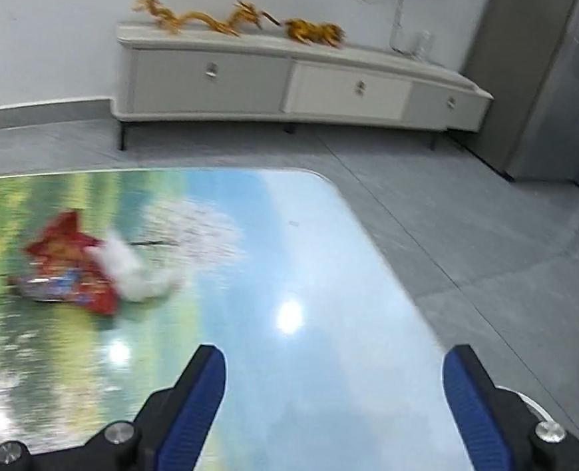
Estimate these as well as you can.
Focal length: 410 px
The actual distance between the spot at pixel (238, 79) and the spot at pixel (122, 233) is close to 1170 millimetres.
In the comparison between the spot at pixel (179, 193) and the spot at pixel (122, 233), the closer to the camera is the spot at pixel (122, 233).
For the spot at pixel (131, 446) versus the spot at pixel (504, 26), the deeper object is the spot at pixel (504, 26).
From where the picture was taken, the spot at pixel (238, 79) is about 1386 millimetres away.
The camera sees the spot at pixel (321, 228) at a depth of 423 millimetres.
